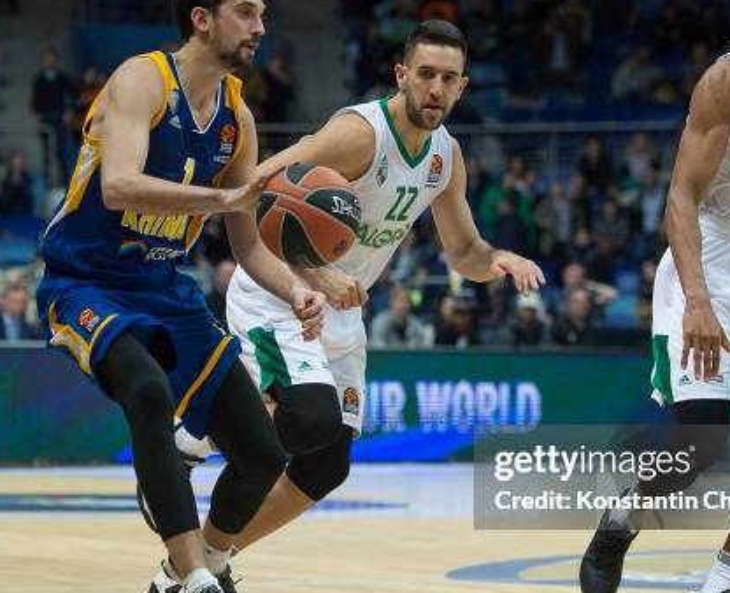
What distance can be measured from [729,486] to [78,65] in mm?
15619

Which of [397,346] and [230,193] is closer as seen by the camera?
[230,193]

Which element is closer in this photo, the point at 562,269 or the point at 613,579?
the point at 613,579

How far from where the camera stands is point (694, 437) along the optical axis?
7131 millimetres

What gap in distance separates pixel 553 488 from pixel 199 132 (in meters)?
8.84

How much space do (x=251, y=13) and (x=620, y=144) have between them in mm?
17806

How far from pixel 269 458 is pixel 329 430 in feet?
2.35

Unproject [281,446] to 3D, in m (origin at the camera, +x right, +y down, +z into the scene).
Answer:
(-0.27, 0.49, 6.97)

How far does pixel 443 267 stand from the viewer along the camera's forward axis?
21722 mm

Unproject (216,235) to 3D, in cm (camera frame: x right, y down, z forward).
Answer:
(-161, -66, 2312)

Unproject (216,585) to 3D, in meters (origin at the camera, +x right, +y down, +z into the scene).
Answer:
(-0.45, 0.87, 6.42)

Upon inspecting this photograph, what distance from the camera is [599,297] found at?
781 inches

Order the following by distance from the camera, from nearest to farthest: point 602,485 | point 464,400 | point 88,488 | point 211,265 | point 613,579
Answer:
1. point 613,579
2. point 602,485
3. point 88,488
4. point 464,400
5. point 211,265

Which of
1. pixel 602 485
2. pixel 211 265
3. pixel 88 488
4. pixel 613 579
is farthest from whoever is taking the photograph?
pixel 211 265

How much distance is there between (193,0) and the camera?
684cm

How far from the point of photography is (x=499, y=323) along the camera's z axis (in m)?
20.3

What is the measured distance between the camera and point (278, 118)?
1012 inches

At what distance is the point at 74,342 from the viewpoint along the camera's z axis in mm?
6664

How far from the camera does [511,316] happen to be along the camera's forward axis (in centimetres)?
2030

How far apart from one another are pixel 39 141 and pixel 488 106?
5.69 meters

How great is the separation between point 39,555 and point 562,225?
13.1 meters

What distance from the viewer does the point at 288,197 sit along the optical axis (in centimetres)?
696

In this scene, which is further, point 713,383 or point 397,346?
point 397,346
